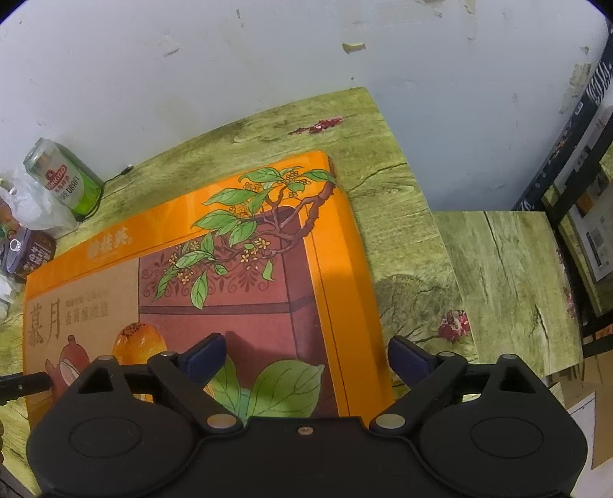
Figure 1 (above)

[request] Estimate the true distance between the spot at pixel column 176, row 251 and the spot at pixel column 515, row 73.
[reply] About 55.5 cm.
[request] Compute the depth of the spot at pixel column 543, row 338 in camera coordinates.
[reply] About 42.2 cm.
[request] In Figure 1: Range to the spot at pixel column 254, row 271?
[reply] About 15.4 cm.
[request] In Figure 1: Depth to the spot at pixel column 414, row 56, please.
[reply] About 30.1 cm.
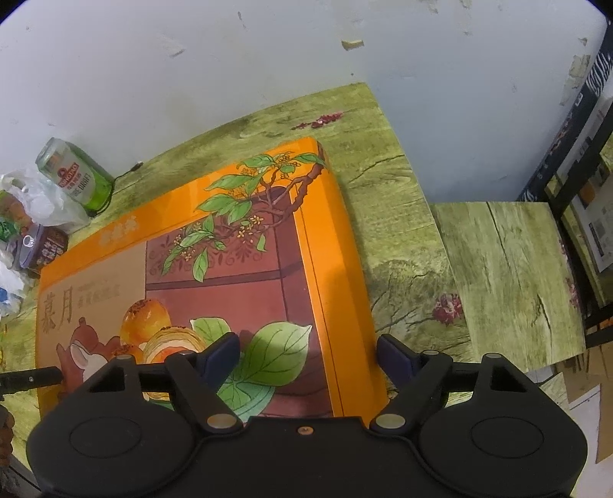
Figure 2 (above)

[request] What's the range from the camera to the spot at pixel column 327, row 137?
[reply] About 32.6 cm.
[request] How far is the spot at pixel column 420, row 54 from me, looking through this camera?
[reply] About 30.9 cm.
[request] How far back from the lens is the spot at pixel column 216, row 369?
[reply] About 10.9 cm.
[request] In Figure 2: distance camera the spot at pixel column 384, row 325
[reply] About 22.8 cm.
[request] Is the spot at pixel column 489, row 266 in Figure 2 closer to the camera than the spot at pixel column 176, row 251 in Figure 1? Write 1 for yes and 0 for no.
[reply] 0
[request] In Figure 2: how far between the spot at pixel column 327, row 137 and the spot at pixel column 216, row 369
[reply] About 30.4 cm.
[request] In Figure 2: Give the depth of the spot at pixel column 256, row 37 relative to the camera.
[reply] About 27.7 cm.
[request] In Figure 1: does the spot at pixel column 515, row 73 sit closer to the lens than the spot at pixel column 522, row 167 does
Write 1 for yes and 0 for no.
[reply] 1
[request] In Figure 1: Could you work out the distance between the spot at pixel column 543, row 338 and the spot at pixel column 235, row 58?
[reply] About 72.0 cm.
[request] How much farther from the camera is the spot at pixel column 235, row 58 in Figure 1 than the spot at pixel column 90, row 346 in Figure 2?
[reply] 11.3 cm.
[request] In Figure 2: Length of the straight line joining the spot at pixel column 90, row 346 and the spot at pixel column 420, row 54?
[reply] About 52.4 cm.
